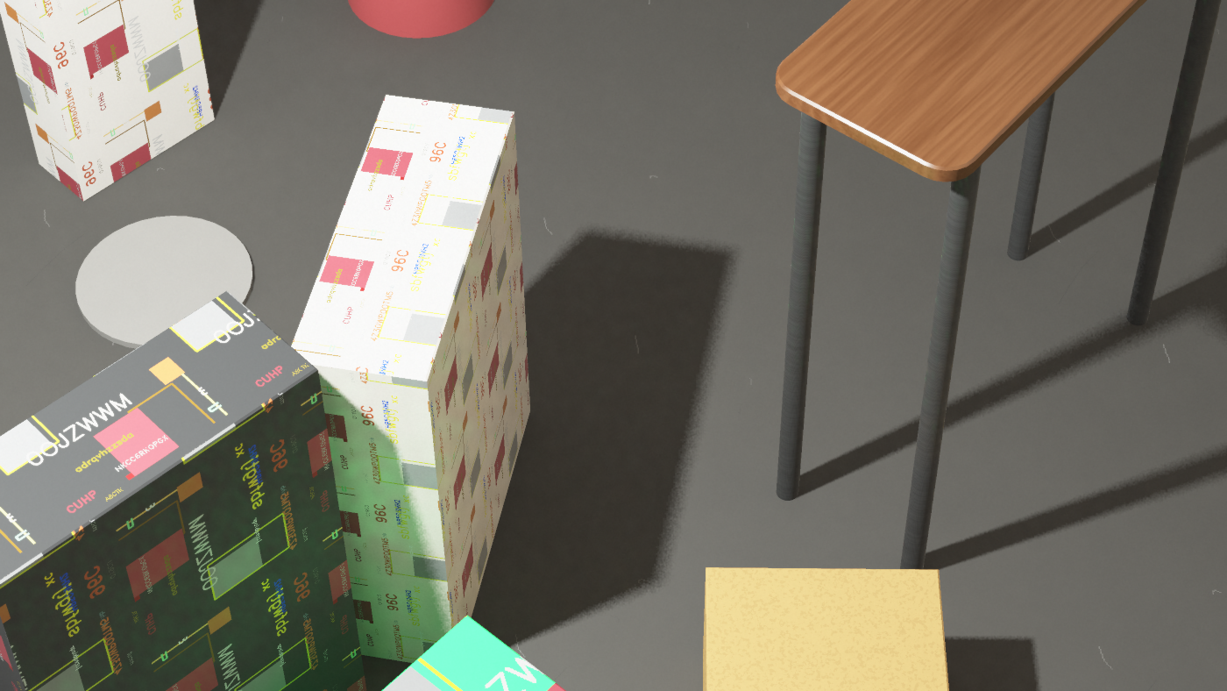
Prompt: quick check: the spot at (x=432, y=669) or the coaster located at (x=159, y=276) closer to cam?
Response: spot at (x=432, y=669)

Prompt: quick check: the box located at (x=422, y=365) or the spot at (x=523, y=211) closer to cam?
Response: box located at (x=422, y=365)

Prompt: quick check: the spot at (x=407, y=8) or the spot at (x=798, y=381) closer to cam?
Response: spot at (x=798, y=381)

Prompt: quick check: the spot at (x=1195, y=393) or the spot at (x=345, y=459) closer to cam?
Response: spot at (x=345, y=459)

